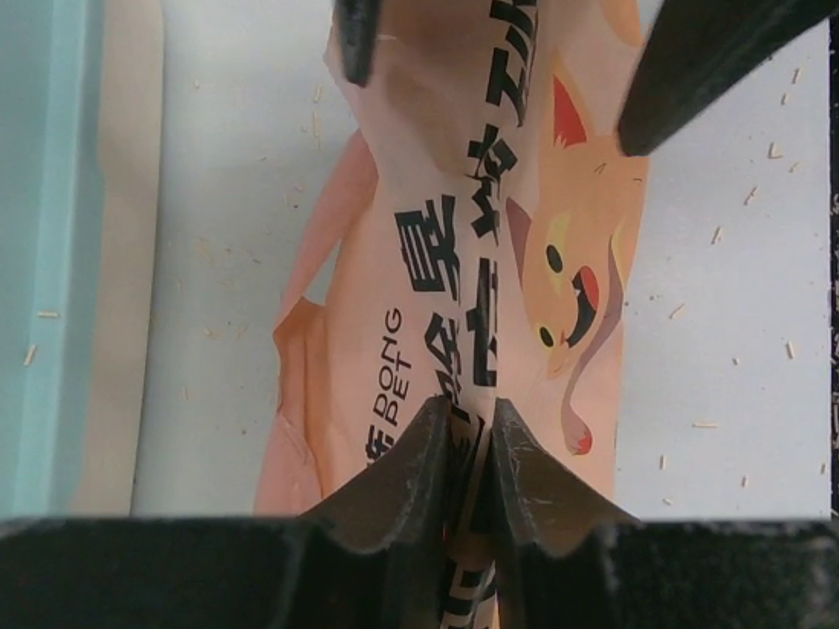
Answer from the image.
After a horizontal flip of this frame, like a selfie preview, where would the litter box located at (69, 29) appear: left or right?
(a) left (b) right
b
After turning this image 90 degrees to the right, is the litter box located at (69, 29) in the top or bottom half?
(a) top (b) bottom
a
